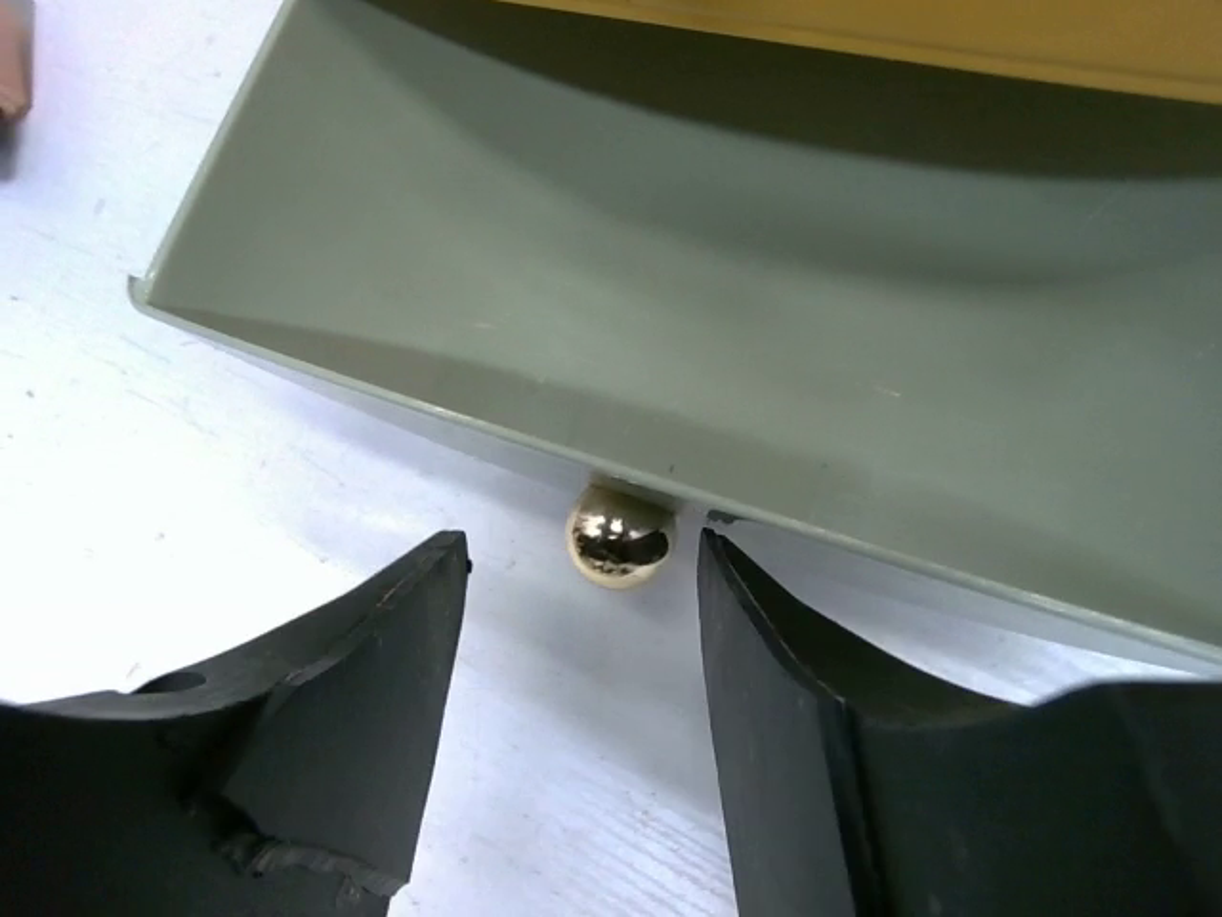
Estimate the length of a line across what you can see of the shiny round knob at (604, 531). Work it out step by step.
Physical size ≈ 2.1 cm
Edge pixels: (569, 516), (664, 557)
Apparent size = √((664 − 569)² + (557 − 516)²) = 103 px
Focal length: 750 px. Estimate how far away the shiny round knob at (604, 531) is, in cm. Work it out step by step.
Depth = focal length × physical size ÷ apparent size = 750 × 2.1 ÷ 103 = 15.3 cm
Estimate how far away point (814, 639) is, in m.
0.093
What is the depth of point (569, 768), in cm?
20.3
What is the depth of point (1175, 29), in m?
0.099
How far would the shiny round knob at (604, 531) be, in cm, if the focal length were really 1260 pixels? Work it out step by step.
Depth = focal length × physical size ÷ apparent size = 1260 × 2.1 ÷ 103 = 25.7 cm
